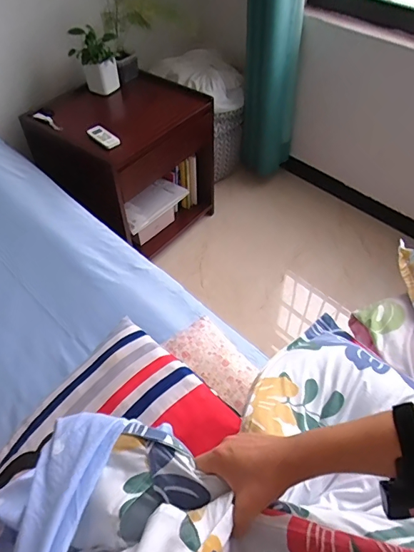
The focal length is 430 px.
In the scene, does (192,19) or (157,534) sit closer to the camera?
(157,534)

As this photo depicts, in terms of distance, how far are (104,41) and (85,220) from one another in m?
0.708

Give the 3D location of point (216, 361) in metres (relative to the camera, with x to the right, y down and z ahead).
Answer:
(0.019, 0.173, 0.872)

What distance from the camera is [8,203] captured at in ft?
4.321

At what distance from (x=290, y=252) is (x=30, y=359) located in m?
1.294

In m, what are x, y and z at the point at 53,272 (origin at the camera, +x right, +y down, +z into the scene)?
(-0.416, -0.009, 1.165)

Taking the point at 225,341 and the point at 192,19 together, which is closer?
the point at 225,341

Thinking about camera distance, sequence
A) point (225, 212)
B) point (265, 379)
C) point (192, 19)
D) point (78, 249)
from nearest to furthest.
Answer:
point (265, 379) < point (78, 249) < point (192, 19) < point (225, 212)

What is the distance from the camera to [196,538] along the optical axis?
1.323 feet

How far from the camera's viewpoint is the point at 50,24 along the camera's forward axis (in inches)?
59.01

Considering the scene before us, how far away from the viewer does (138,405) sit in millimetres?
749

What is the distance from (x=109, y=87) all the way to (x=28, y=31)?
12.49 inches

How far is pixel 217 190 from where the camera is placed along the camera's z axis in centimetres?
212.2

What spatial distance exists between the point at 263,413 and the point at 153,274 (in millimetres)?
697

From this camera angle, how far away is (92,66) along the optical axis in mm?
1569

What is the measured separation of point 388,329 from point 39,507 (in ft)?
2.911

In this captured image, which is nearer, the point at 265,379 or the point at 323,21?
the point at 265,379

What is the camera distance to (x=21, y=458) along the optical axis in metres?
0.733

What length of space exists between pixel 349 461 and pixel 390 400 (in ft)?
0.805

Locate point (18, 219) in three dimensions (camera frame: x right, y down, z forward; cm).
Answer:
(-55.9, -16.9, 128.2)

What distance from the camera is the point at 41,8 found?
146.5 centimetres

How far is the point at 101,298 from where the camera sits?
1.097 metres

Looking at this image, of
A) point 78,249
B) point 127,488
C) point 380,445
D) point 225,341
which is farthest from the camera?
point 78,249
